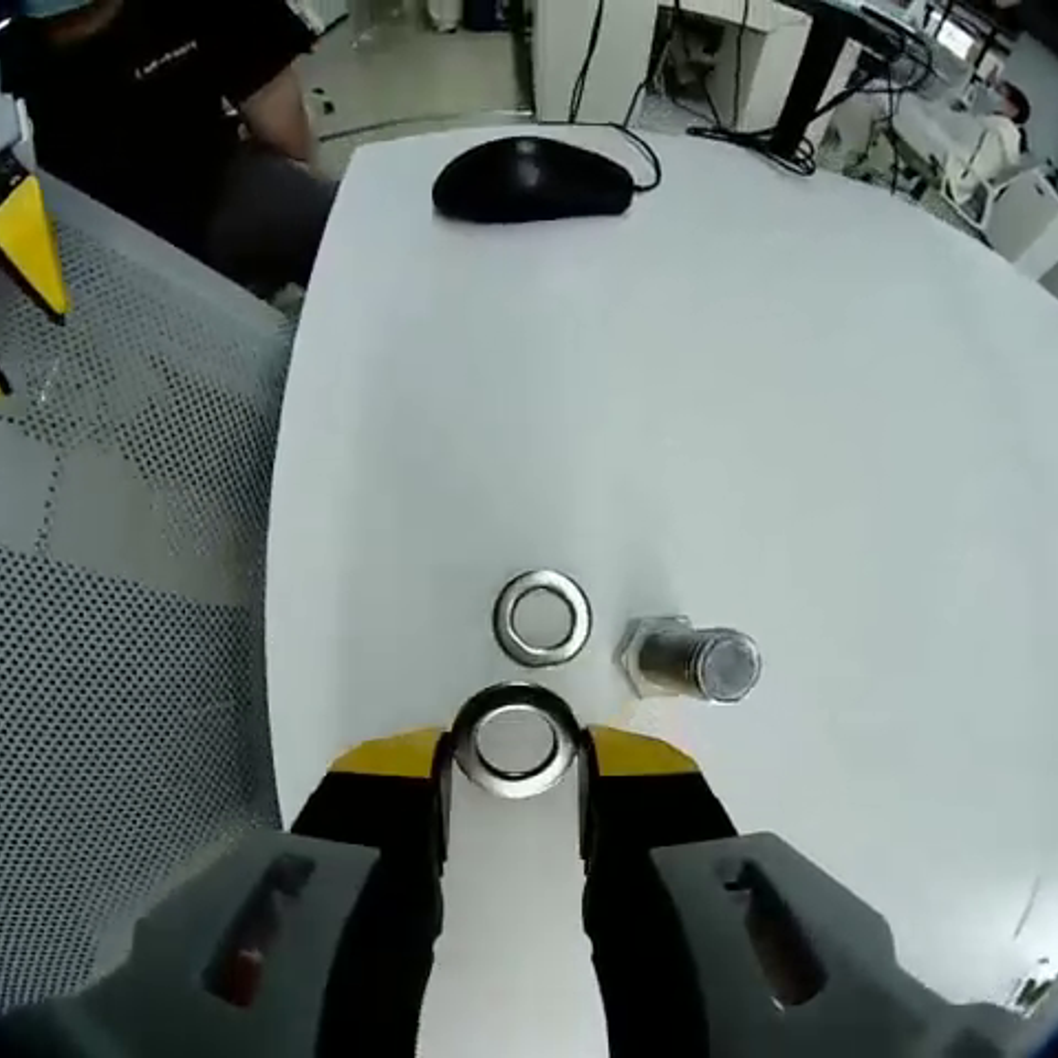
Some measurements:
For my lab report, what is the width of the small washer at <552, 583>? About 1.4 inches
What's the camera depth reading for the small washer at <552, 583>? About 6.7 inches
